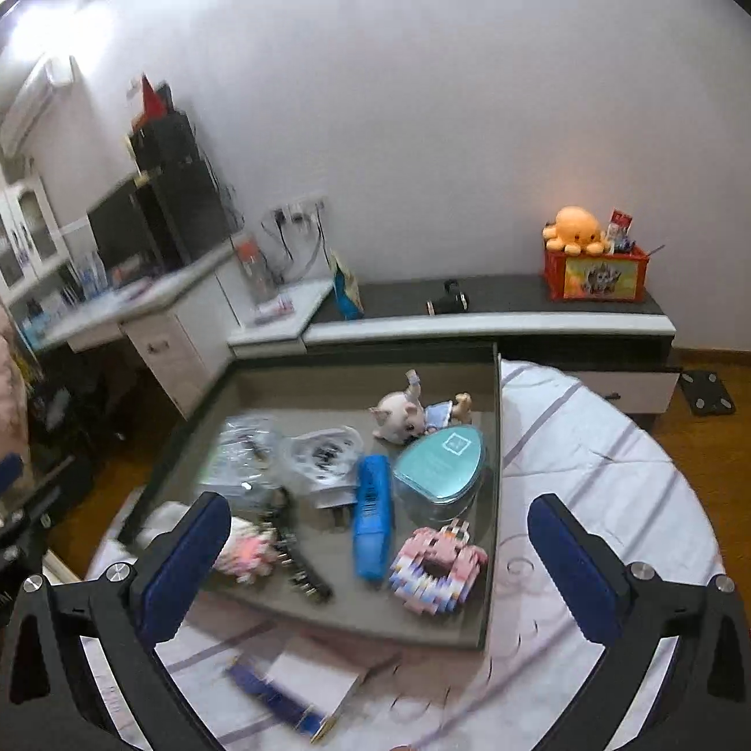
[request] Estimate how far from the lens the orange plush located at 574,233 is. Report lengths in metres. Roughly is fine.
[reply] 0.83 metres
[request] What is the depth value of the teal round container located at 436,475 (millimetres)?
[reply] 231 millimetres
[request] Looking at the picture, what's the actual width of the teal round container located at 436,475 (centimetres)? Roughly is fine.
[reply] 6 centimetres
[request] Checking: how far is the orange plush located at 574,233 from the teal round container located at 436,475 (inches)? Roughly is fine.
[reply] 38 inches
